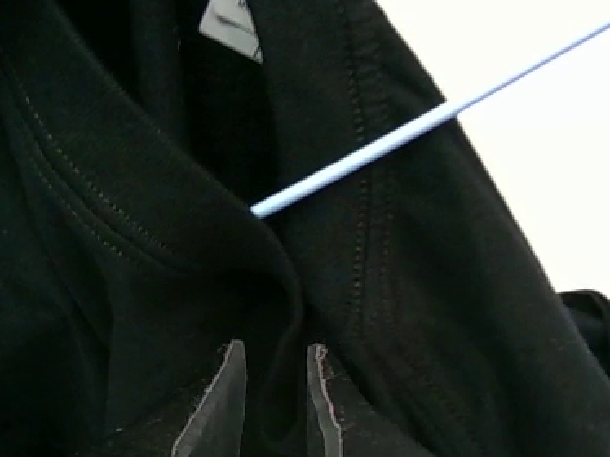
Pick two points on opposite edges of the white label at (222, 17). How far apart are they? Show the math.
Actual size: about 1.1 cm
Edges: (199, 25), (247, 9)
Size in pixels = sqrt((247 - 199)^2 + (25 - 9)^2) = 51 px
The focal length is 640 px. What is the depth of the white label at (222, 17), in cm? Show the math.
Distance from the camera = focal length * actual size / size in pixels = 640 * 1.1 / 51 = 13.8 cm
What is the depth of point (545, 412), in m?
0.163
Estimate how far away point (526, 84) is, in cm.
54.4
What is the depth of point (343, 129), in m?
0.145
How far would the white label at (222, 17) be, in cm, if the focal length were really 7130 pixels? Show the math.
Distance from the camera = focal length * actual size / size in pixels = 7130 * 1.1 / 51 = 153.8 cm
